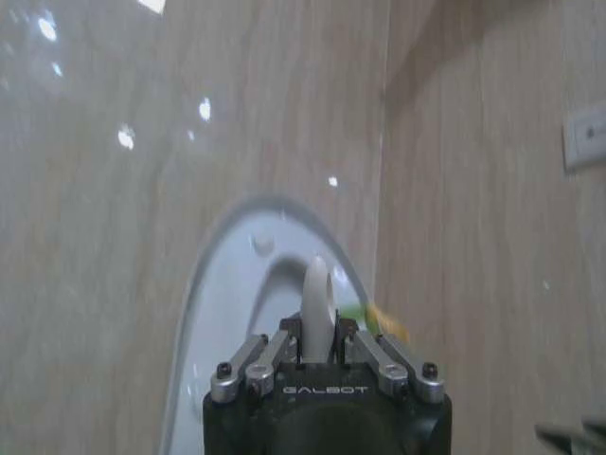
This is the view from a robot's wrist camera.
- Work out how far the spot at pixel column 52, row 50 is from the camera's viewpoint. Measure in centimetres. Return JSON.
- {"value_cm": 64.8}
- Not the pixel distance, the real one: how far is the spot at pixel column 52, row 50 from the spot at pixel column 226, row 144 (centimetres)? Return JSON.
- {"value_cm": 38.9}
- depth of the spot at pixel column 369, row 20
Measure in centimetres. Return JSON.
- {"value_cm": 127.7}
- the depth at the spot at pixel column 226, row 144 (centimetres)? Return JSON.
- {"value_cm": 83.2}
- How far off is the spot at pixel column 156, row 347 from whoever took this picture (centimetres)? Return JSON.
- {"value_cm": 65.1}
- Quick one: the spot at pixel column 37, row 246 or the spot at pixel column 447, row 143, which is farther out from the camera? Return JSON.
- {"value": "spot at pixel column 447, row 143"}
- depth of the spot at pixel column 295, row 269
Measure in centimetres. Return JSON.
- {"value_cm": 57.3}
